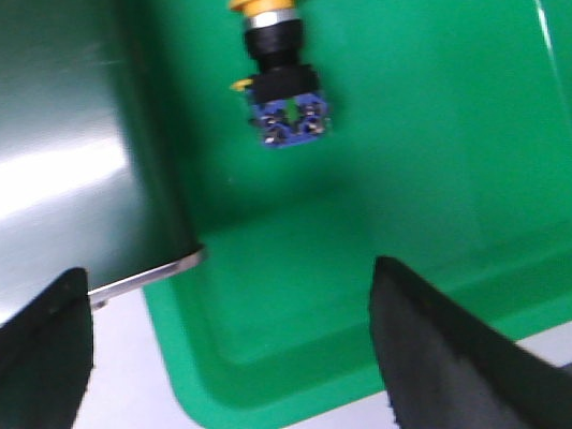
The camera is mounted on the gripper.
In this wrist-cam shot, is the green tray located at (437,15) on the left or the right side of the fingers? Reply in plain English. Should be right.
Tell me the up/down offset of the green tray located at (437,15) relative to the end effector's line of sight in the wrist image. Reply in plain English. Move 4 centimeters up.
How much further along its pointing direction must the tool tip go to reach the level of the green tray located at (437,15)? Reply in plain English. Approx. 19 centimeters.
